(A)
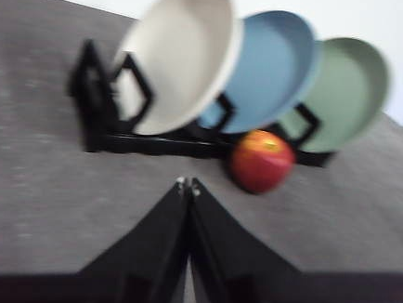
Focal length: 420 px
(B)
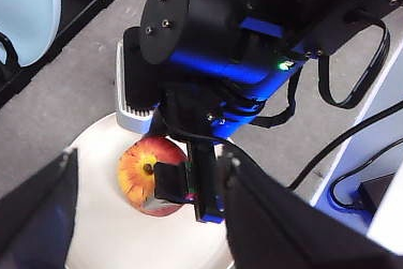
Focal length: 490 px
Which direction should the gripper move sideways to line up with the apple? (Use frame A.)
right
